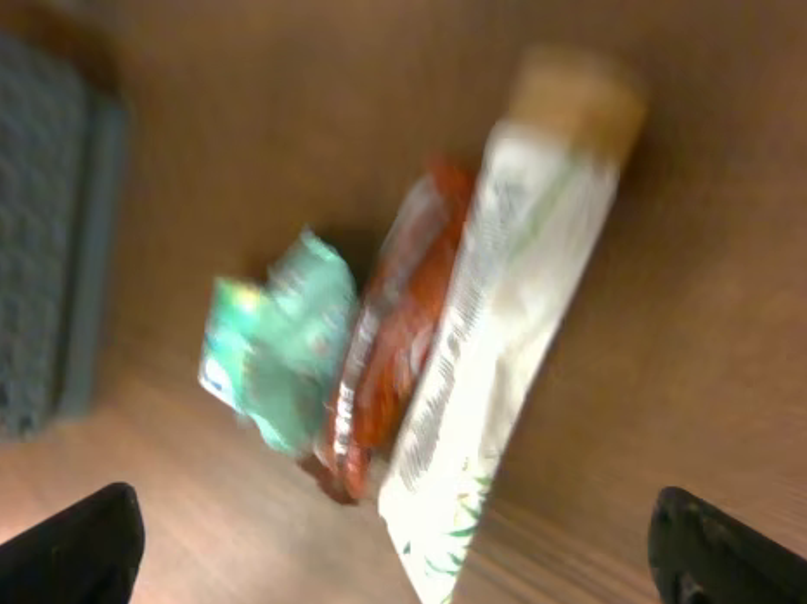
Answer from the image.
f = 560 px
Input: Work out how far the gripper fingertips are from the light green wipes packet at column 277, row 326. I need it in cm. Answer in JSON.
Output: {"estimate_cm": 21.2}
